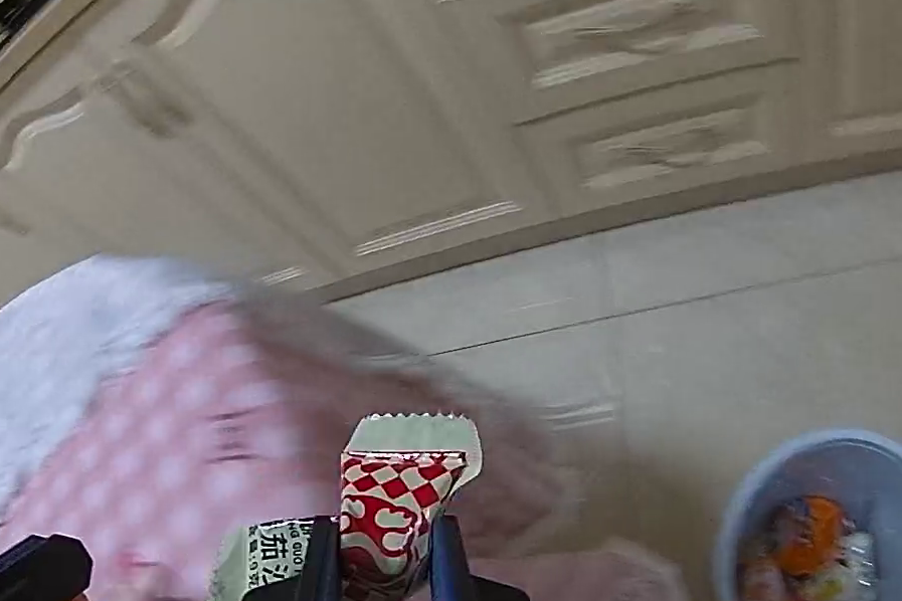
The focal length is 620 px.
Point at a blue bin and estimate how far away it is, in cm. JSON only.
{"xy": [886, 489], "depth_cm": 49.1}
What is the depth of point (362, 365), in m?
0.32
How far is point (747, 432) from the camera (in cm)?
75.6
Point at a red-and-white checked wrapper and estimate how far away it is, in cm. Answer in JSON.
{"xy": [406, 466], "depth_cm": 12.8}
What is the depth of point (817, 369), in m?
0.73
